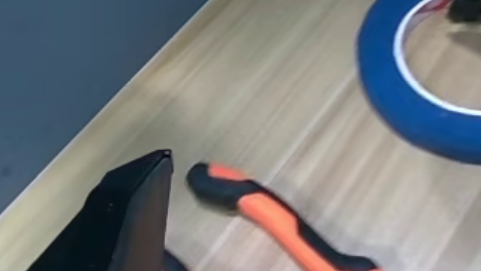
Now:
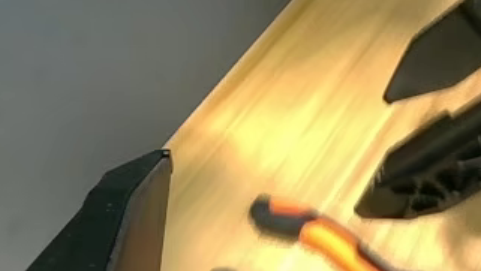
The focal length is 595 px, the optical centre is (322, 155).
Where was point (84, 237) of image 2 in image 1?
on the gripper
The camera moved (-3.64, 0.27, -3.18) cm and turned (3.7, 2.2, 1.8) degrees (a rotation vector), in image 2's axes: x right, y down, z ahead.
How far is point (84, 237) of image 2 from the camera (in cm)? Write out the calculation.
Same point in image 1: it moves with the camera, so can't triangulate
Depth ≈ 9.1 cm
